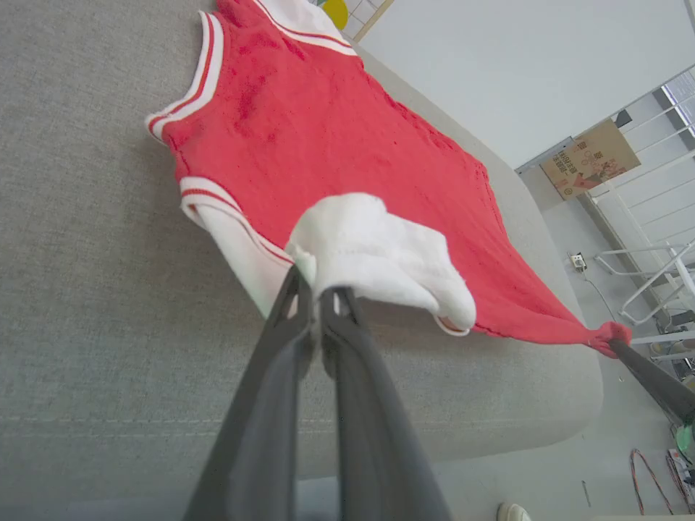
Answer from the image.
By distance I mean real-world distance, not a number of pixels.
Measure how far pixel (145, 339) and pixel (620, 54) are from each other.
approximately 1.70 m
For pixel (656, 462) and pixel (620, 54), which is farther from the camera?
pixel (656, 462)
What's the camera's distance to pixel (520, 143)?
approximately 1.64 m
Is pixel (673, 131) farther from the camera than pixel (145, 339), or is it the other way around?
pixel (673, 131)
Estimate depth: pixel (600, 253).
approximately 2.75 m
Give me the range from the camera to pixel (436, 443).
approximately 0.31 m
